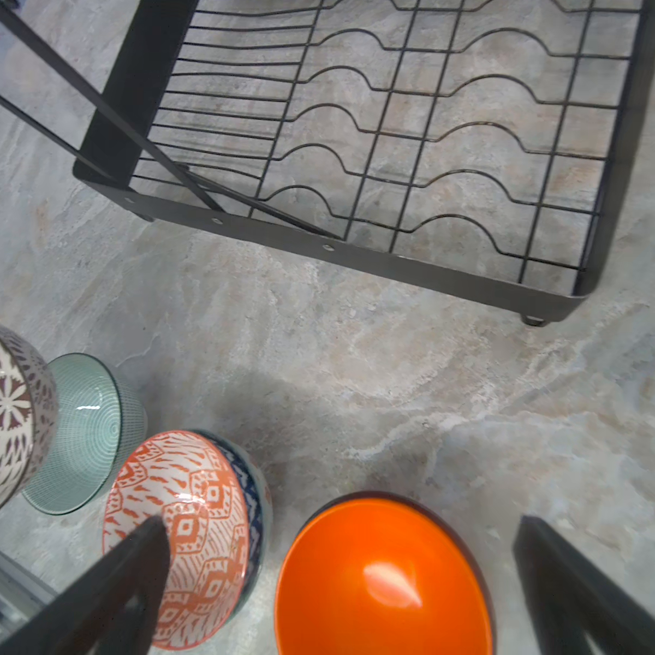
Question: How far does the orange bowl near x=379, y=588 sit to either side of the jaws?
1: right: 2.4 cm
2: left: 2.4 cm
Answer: 1

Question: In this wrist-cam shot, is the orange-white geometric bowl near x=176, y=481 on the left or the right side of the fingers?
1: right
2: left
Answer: 2

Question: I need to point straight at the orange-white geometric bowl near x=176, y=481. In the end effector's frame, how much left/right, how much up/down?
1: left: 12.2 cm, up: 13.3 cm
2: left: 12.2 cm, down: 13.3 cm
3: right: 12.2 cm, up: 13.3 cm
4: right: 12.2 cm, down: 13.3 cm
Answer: 2

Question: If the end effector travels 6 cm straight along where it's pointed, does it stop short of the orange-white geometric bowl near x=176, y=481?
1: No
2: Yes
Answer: 2

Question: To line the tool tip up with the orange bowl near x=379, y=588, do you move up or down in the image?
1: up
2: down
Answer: 2

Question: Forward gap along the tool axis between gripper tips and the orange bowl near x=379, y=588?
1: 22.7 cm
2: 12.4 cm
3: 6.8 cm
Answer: 3

